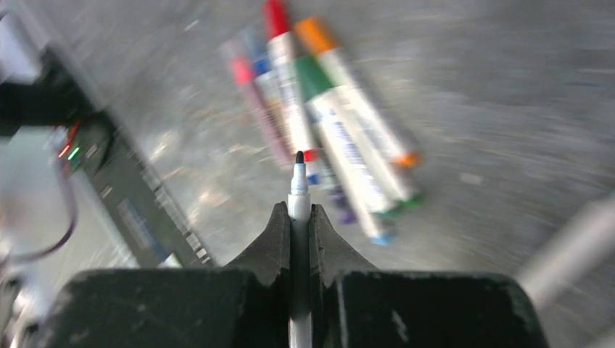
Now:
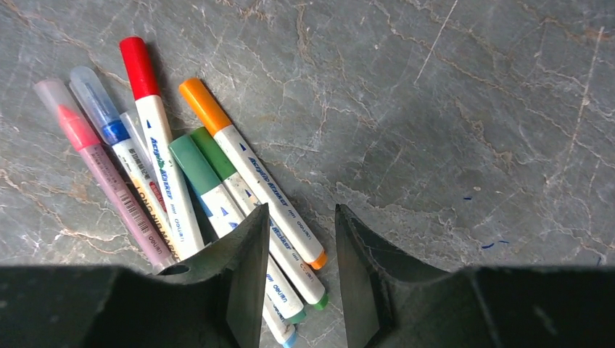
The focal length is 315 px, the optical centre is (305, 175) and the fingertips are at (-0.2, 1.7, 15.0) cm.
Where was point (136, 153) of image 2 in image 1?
[274, 80]
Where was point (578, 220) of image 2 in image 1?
out of view
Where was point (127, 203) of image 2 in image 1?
[267, 118]
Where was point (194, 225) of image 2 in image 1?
[306, 125]
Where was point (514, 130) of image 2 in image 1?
out of view
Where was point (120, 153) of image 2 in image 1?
[264, 80]
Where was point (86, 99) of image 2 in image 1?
[249, 47]
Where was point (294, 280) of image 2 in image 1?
[387, 177]
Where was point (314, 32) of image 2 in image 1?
out of view
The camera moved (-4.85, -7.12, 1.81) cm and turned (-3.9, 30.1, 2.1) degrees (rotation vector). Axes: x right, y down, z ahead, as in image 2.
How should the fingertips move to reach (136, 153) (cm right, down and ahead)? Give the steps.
Same point in image 1: (274, 80)
Lens distortion: small
Corrected for the turn = (274, 80) rotated by (3.9, -30.1, -2.1) degrees = (69, 35)
Parallax in y = 35 - 153 = -118 px
Pixels from centre = 35 - 175 = -140 px
Depth = (focal length * move down - pixels from centre * move ahead) / parallax = (315 * (-7.12) - (-140) * 1.81) / (-118) = (-2242.8 - (-253.4)) / (-118) = -1989.4 / (-118) = 16.9 cm
Right of the camera = (x - centre x) * depth / focal length = (136 - 305) * 16.9 / 315 = -9.1 cm
Down from the camera = (y - centre y) * depth / focal length = (153 - 175) * 16.9 / 315 = -1.2 cm
From the fingertips = (right, down, depth) - fingertips = (-9.1, -1.2, 16.9) - (-0.2, 1.7, 15.0) = (-8.9, -2.9, 1.9) cm
Is that point where the fingertips would close? no
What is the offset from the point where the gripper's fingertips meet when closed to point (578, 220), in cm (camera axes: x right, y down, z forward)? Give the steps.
Same point in image 1: out of view, so can't triangulate
Depth by eye: about 17.3 cm
Right of the camera: about 15.2 cm
Down from the camera: about 2.5 cm
From the fingertips = (right, down, depth) - fingertips = (15.2, 2.5, 17.3) - (-0.2, 1.7, 15.0) = (15.4, 0.8, 2.3) cm
Is that point where the fingertips would close? no
